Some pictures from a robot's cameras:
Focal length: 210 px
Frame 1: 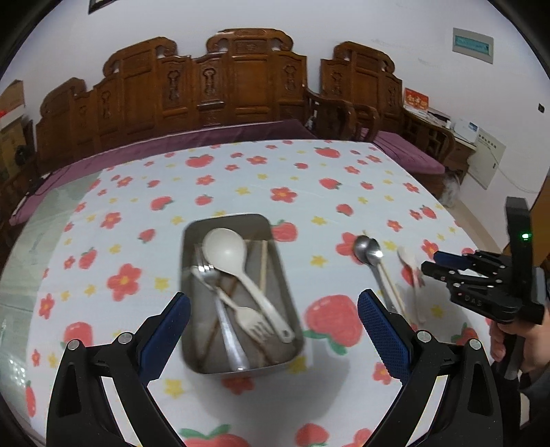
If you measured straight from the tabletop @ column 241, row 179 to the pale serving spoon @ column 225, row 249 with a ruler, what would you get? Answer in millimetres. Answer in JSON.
{"answer_mm": 249}
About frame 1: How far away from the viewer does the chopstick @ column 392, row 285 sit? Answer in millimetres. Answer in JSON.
{"answer_mm": 286}
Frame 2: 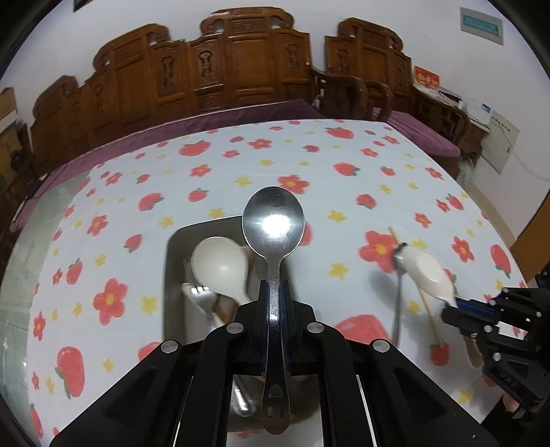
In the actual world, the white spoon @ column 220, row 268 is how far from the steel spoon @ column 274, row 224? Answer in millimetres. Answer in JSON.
{"answer_mm": 96}
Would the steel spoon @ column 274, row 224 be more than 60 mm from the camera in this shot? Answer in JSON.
{"answer": true}
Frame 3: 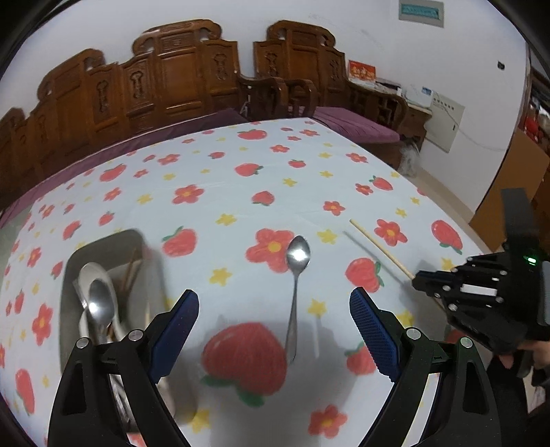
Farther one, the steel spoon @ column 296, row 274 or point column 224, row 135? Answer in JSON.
{"answer": "point column 224, row 135"}
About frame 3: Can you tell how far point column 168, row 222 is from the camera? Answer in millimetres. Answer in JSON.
{"answer_mm": 289}
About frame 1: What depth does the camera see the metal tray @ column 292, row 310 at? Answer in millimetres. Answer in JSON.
{"answer_mm": 234}
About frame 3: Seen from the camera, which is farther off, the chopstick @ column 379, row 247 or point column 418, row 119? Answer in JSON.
{"answer": "point column 418, row 119"}
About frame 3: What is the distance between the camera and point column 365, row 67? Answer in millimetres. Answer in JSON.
{"answer_mm": 1174}
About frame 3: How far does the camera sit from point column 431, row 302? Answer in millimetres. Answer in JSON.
{"answer_mm": 210}
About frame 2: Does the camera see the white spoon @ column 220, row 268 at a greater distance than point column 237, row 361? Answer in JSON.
{"answer": true}
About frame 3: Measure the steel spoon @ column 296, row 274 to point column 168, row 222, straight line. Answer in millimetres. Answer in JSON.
{"answer_mm": 202}
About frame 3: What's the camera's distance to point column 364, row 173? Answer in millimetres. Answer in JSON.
{"answer_mm": 412}
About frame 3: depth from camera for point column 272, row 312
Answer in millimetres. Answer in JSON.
{"answer_mm": 207}
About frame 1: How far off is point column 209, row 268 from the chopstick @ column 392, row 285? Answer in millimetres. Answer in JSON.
{"answer_mm": 273}
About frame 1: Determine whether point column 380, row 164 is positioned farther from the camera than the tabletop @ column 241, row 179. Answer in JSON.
{"answer": true}
